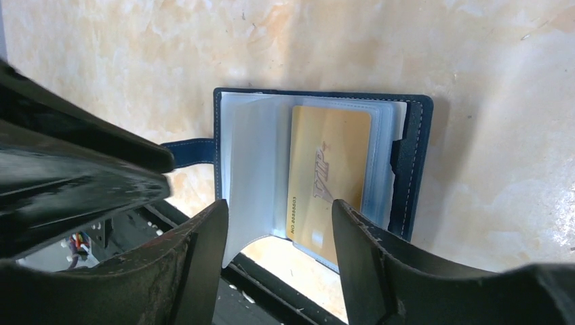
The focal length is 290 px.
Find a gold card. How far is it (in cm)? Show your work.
Pixel: (329, 163)
Endpoints: (319, 255), (332, 109)
Size in pixels = √((332 - 319)² + (255 - 109)²) = 147 px
Real size ≈ 8.5 cm
Depth = focal length × real size / size in pixels = 290 × 8.5 / 147 = 16.8 cm
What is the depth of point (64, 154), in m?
0.118
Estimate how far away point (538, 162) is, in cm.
12.6
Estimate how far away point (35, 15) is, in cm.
39.3
